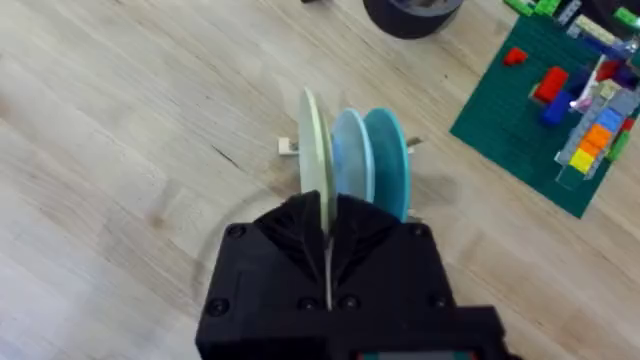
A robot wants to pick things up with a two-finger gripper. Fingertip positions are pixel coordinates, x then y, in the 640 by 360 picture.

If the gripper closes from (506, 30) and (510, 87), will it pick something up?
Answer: Yes

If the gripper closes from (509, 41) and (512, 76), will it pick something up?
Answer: Yes

